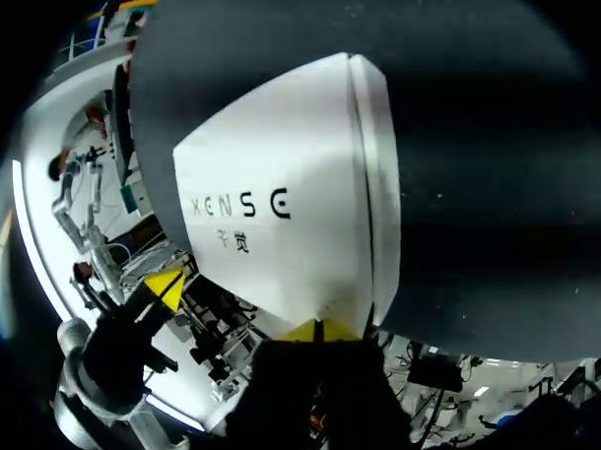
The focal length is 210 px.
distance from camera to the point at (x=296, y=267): 10.4 centimeters
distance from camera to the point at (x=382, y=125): 8.0 centimeters
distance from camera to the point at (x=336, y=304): 9.4 centimeters
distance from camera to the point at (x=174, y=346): 251.9 centimeters
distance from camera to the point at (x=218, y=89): 15.9 centimeters
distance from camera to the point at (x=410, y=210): 11.0 centimeters
